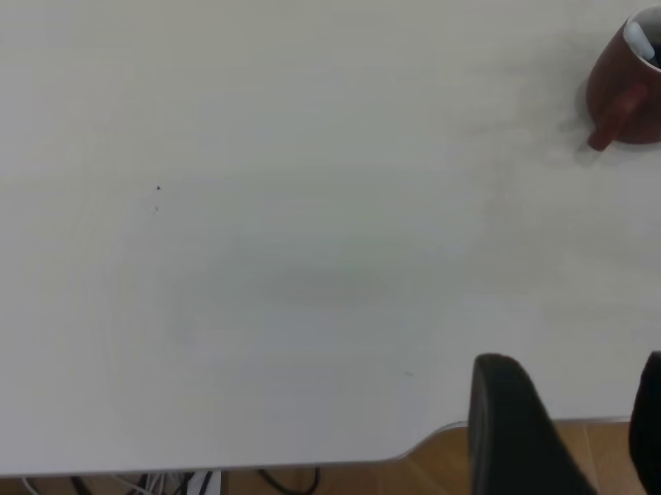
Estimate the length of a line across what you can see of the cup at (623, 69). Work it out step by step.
Physical size ≈ 10.3 cm
Opposite edges: (623, 25), (623, 142)
Apparent size = 142 - 25 = 117 px
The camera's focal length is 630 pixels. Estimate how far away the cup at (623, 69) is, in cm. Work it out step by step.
Depth = focal length × physical size / apparent size = 630 × 10.3 / 117 = 55.5 cm
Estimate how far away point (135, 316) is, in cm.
50.1
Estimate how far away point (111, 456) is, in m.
0.46
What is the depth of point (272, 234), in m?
0.53
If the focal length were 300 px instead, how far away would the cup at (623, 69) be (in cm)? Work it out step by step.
Depth = focal length × physical size / apparent size = 300 × 10.3 / 117 = 26.4 cm
